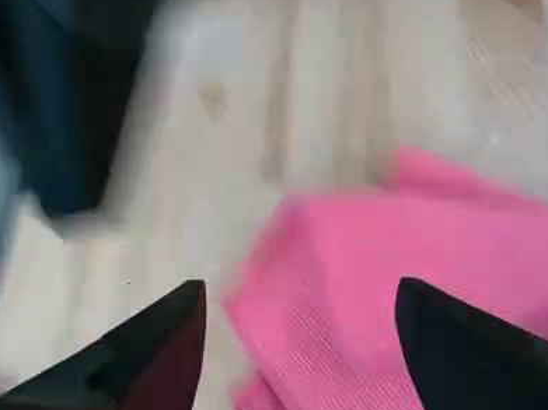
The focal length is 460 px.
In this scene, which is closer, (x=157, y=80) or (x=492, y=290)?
(x=492, y=290)

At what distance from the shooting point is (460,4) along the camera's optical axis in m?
0.240

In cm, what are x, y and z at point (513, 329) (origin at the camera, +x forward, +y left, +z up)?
(7.8, -4.1, -2.2)

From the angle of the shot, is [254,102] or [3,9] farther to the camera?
[254,102]

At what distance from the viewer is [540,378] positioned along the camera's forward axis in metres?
0.061

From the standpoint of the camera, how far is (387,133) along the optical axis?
229 millimetres

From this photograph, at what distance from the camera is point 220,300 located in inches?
9.15

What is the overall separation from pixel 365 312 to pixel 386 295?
0.012m

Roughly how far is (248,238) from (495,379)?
177 millimetres

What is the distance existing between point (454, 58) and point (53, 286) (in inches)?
10.62

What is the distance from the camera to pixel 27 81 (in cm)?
8.0

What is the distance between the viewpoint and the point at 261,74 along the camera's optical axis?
11.03 inches

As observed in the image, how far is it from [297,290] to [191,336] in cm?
13.1

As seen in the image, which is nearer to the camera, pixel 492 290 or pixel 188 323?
pixel 188 323

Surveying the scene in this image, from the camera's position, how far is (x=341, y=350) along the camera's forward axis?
0.640ft

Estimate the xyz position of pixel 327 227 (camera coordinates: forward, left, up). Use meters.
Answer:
(0.218, -0.025, -0.011)

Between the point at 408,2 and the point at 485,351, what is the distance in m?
0.231

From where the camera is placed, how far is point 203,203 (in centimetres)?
26.1

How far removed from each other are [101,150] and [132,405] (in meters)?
0.052

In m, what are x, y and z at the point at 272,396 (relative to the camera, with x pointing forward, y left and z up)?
(0.202, 0.001, -0.087)

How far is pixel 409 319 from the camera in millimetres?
98

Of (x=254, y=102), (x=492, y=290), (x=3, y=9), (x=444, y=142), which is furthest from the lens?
(x=254, y=102)

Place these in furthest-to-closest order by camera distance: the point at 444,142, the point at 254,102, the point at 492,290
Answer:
the point at 254,102 → the point at 444,142 → the point at 492,290
